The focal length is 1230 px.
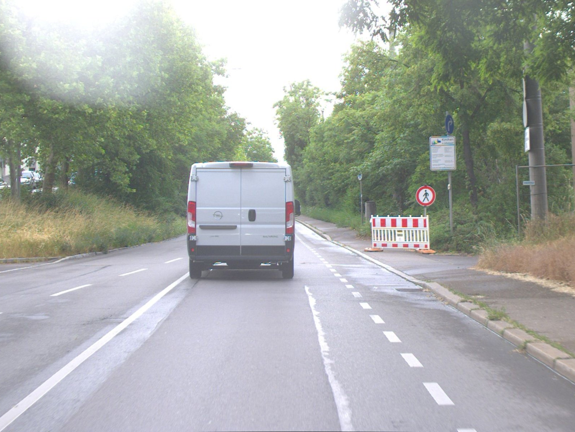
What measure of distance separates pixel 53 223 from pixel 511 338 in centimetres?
2711

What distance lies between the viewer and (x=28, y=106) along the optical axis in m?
36.5

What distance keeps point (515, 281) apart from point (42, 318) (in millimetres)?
8074

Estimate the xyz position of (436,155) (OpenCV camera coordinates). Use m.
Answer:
(5.38, -2.17, 44.44)

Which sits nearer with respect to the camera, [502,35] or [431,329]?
[431,329]

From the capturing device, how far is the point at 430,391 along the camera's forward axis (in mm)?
9691

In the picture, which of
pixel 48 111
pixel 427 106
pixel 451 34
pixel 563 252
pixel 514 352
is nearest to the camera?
pixel 514 352

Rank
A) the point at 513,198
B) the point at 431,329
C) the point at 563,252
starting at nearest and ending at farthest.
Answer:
1. the point at 431,329
2. the point at 563,252
3. the point at 513,198

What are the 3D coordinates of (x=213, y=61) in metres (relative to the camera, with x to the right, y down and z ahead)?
(-3.65, -7.54, 60.70)

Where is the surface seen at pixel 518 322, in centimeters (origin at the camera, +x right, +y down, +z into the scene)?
(264, 120, 1409)

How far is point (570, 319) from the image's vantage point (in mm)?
14061

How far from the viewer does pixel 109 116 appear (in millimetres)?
38481

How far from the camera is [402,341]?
1314 centimetres

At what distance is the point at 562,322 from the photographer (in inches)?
543

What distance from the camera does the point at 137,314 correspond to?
16.2 m

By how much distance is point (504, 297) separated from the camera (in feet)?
56.7

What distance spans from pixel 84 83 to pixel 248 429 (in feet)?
98.2

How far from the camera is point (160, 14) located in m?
40.1

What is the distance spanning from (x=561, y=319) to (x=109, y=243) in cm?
2755

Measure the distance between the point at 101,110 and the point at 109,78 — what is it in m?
1.11

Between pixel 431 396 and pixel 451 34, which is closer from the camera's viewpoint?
pixel 431 396

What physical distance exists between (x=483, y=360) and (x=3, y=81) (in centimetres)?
2892

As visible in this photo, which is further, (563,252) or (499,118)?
(499,118)
